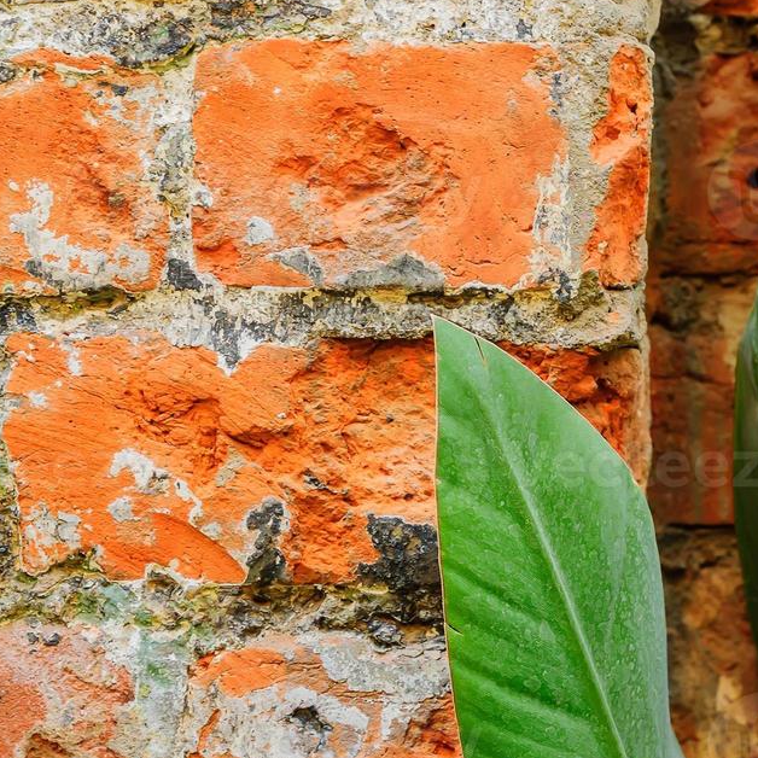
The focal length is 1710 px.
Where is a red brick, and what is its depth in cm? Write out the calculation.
Position in the image: (249, 448)
Edges: (15, 468), (643, 415)
Apparent span = √((643 - 15)² + (468 - 415)²) = 630 px
Real span ≈ 22.3 cm
Depth = focal length × real span / apparent span = 1710 × 22.3 / 630 = 60.5 cm
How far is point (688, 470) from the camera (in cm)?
71.8
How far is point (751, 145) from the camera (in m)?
0.728
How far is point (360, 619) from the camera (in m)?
0.600
